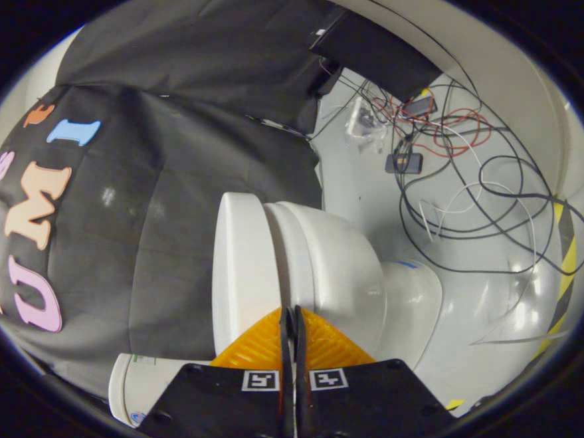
Operator: How do the surface at (385, 86) and the surface at (186, 331) compare, which is closer to the camera?
Robot: surface at (385, 86)
Operator: ok so the surface at (158, 249) and the surface at (297, 106), which one is further away from the camera in this shot
Robot: surface at (297, 106)
Operator: What's the depth of the surface at (385, 147) in this frame? (Unit: cm) Leave out the unit.
Robot: 52.6
Operator: How far into the scene is the surface at (360, 219), counting from the camera? (Unit: cm) Leave out the unit.
Robot: 58.4
Operator: Tell me the distance from the viewpoint to the surface at (133, 351). (Unit: cm) Leave out the unit.
Robot: 41.0
Operator: Estimate, in the real 3D scene, the distance from the surface at (297, 106) to the surface at (158, 249). (Unit: cm) Leave out the unit.
Robot: 91.3
